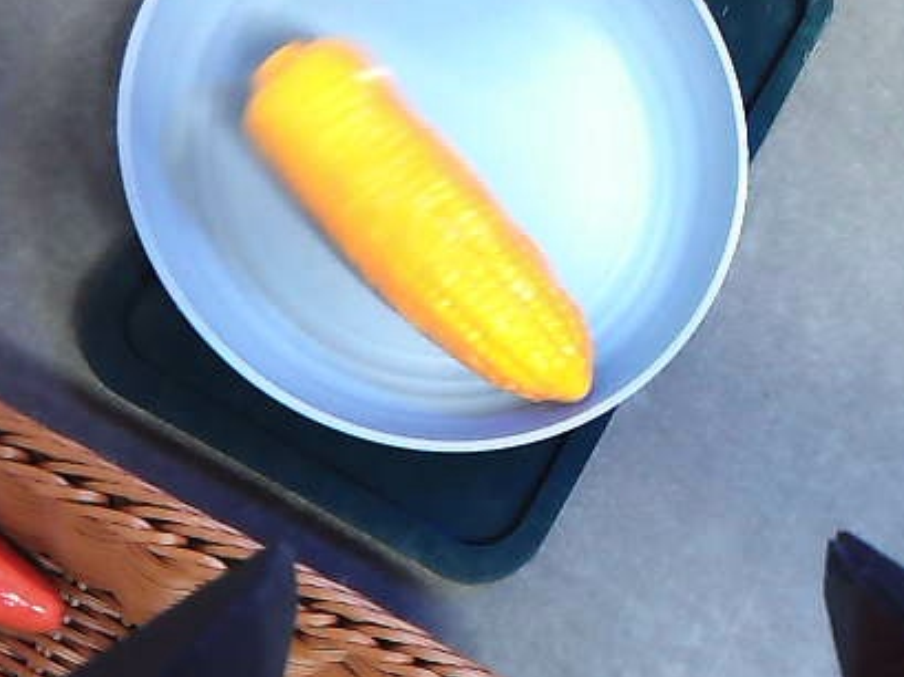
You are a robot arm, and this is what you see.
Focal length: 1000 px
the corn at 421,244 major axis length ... 0.14 m.
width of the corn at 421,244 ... 0.05 m.
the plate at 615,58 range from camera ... 0.36 m.
